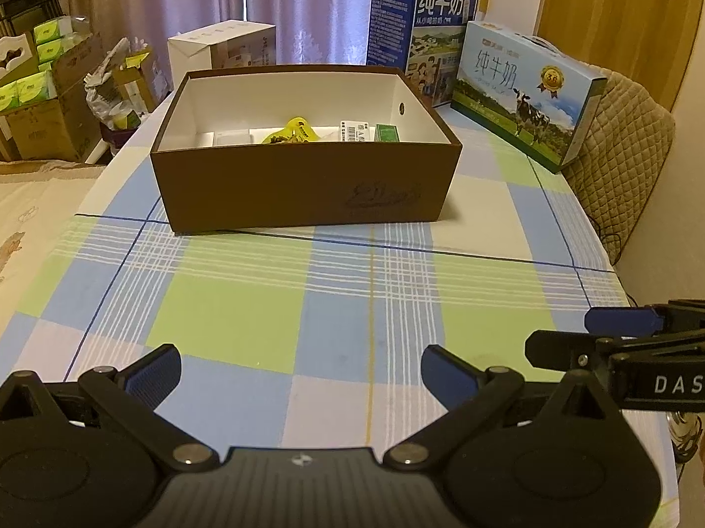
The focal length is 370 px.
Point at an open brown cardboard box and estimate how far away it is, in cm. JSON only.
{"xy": [307, 187], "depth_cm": 40.0}
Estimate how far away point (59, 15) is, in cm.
128.1
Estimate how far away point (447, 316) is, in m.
0.364
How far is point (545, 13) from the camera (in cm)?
51.0
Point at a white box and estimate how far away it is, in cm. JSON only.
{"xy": [222, 48], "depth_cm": 58.0}
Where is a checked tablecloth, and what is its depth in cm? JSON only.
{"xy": [232, 311], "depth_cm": 36.5}
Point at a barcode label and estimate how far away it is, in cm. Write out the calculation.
Position in the image: (354, 131)
Opposite edges: (339, 131), (370, 131)
Size in the image = 370 - 339 = 31 px
True size ~ 4.0 cm
Distance from the camera = focal length * true size / size in the image = 370 * 4.0 / 31 = 47.7 cm
